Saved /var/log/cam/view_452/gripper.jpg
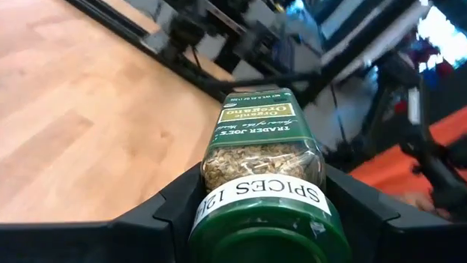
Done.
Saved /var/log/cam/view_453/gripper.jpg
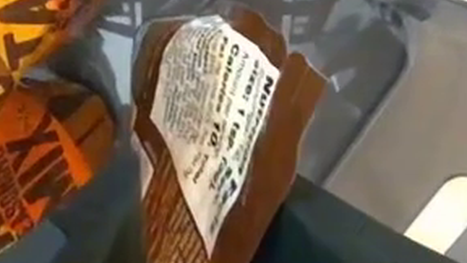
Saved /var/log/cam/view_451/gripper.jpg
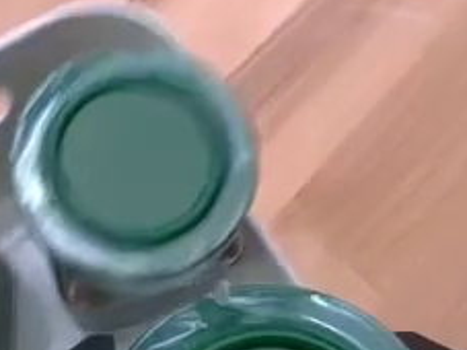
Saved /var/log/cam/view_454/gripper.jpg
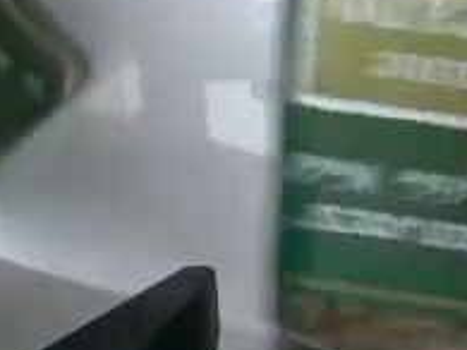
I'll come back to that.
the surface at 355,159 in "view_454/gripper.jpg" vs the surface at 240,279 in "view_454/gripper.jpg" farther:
surface at 240,279 in "view_454/gripper.jpg"
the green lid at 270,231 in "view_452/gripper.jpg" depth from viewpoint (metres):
0.062
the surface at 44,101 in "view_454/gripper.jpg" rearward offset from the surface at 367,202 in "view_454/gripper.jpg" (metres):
0.039
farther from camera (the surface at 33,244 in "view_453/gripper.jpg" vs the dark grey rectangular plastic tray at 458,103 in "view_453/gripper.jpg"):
dark grey rectangular plastic tray at 458,103 in "view_453/gripper.jpg"
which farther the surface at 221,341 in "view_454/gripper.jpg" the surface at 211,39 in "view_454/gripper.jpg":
surface at 221,341 in "view_454/gripper.jpg"
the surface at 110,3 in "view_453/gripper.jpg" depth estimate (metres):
0.192
